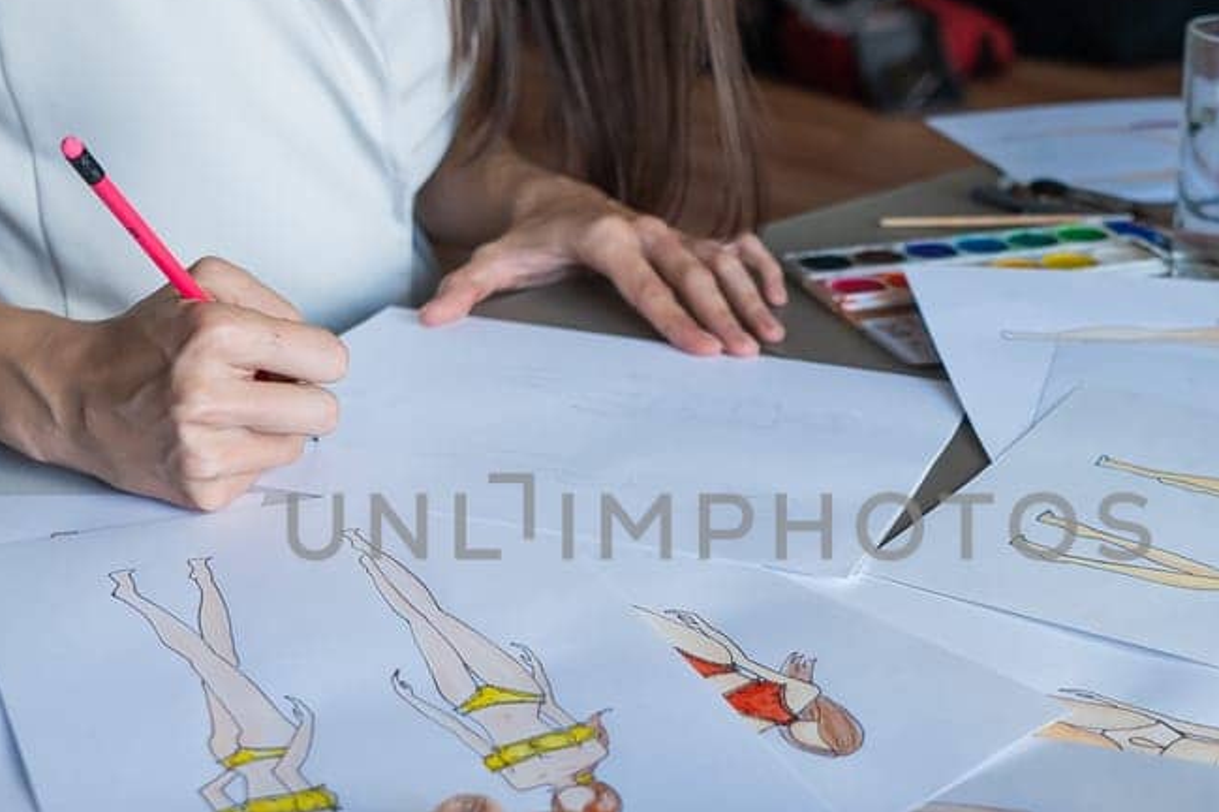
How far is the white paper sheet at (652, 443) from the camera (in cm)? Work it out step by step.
Endpoints: (334, 426), (926, 478)
Actual size: about 29.1 cm
Size in pixels = sqrt((926 - 334)^2 + (478 - 426)^2) = 594 px
Focal length: about 1740 px
Depth = focal length * actual size / size in pixels = 1740 * 29.1 / 594 = 85.2 cm
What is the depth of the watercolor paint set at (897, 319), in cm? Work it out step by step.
Endpoints: (802, 286), (1167, 240)
Actual size: about 23.2 cm
Size in pixels = sqrt((1167 - 802)^2 + (286 - 240)^2) = 368 px
Depth = focal length * actual size / size in pixels = 1740 * 23.2 / 368 = 109.7 cm
